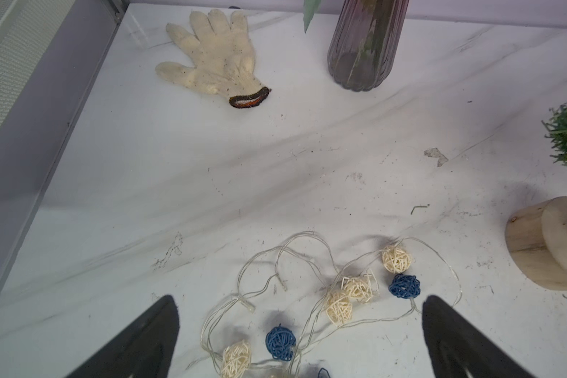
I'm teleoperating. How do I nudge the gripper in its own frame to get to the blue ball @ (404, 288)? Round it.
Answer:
Right: 11 cm, down: 14 cm, forward: 12 cm.
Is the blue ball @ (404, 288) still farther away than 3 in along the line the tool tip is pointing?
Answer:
Yes.
